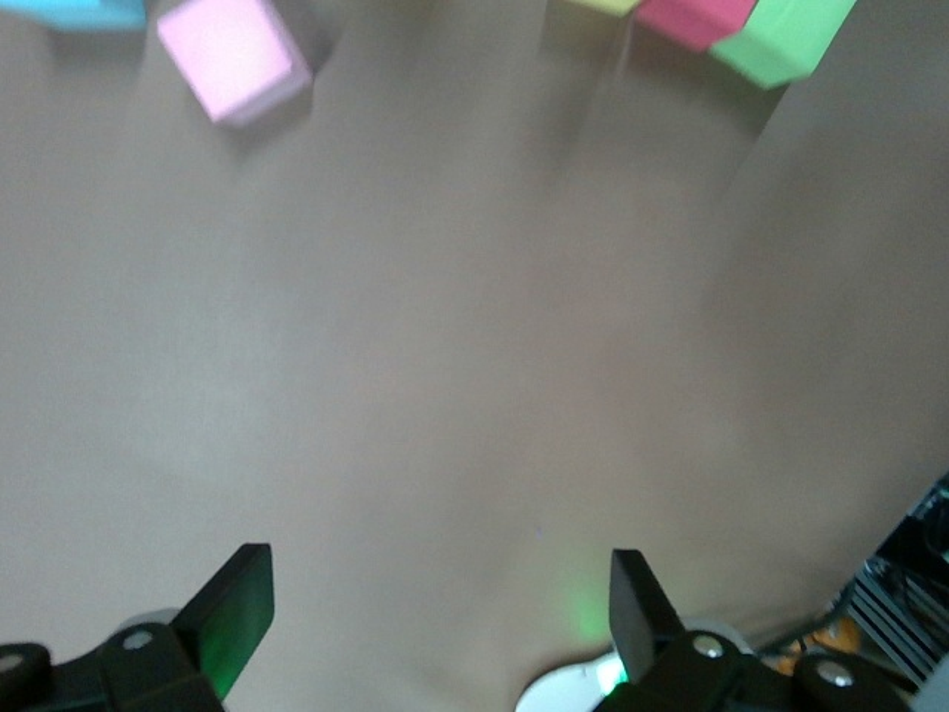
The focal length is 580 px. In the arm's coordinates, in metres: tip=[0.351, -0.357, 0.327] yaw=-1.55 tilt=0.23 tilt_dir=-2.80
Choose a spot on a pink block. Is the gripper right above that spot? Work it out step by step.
Pink block: pixel (697, 22)
Spot straight below the gripper: (436, 315)
Offset right in the image ≈ 0.188 m
Offset up in the image ≈ 0.210 m
Image right, in the arm's axes = (cos(yaw), sin(yaw)) = (cos(-1.55), sin(-1.55)) = (0.021, -1.000)
Image up, in the arm's axes = (-sin(yaw), cos(yaw)) = (1.000, 0.021)
Move = offset right × image right + offset up × image up = 0.188 × (0.021, -1.000) + 0.210 × (1.000, 0.021) = (0.214, -0.184) m
New position = tip + move = (0.351, -0.357) + (0.214, -0.184) = (0.565, -0.541) m
Distance to move = √(0.214² + (-0.184)²) = 0.282 m
Lined up (within 0.02 m)? 0.282 ≥ 0.02, so no
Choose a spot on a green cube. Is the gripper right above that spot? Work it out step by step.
Green cube: pixel (782, 43)
Spot straight below the gripper: (436, 315)
Offset right in the image ≈ 0.240 m
Offset up in the image ≈ 0.194 m
Image right, in the arm's axes = (cos(yaw), sin(yaw)) = (cos(-1.55), sin(-1.55)) = (0.021, -1.000)
Image up, in the arm's axes = (-sin(yaw), cos(yaw)) = (1.000, 0.021)
Move = offset right × image right + offset up × image up = 0.240 × (0.021, -1.000) + 0.194 × (1.000, 0.021) = (0.199, -0.236) m
New position = tip + move = (0.351, -0.357) + (0.199, -0.236) = (0.550, -0.593) m
Distance to move = √(0.199² + (-0.236)²) = 0.309 m
Lined up (within 0.02 m)? 0.309 ≥ 0.02, so no
